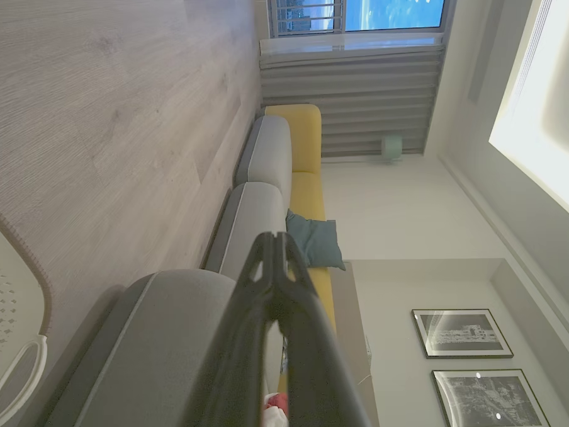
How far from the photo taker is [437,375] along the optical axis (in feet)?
7.094

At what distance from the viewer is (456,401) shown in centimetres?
203.5

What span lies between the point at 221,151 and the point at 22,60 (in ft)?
4.290

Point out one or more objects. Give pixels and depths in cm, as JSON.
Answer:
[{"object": "seat", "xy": [158, 339], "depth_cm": 60.1}]

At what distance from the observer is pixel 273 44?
3.484 metres

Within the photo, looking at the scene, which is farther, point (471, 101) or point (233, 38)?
point (471, 101)

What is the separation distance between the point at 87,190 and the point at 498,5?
3.997 metres

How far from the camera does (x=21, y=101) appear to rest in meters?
0.514

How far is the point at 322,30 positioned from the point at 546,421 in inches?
157.21

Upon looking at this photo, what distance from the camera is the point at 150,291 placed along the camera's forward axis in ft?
2.298

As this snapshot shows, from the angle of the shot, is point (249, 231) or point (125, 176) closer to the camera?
point (125, 176)

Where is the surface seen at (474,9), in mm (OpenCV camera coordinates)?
(1968, -2107, 3043)

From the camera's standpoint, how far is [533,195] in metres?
2.624

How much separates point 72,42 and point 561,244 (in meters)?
3.186

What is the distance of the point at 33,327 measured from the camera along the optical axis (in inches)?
15.43

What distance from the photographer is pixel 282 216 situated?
74.58 inches

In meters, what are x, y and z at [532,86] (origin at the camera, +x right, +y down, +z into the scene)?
(2.310, -1.183, 2.770)

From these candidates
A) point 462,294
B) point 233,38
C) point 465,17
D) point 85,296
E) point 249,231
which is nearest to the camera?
point 85,296
